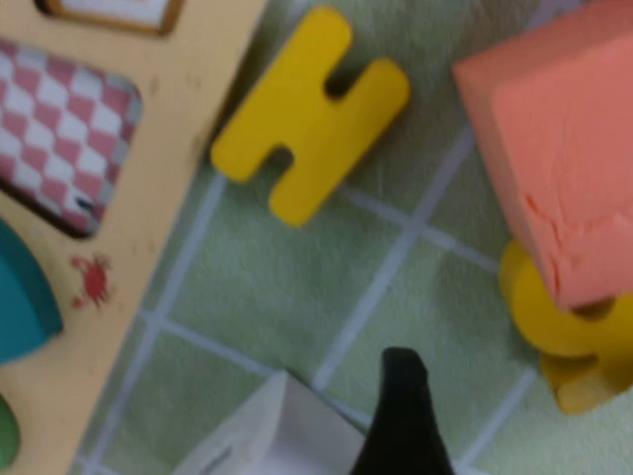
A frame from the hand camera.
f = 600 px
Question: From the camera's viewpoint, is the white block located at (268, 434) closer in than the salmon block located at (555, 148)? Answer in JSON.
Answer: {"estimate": false}

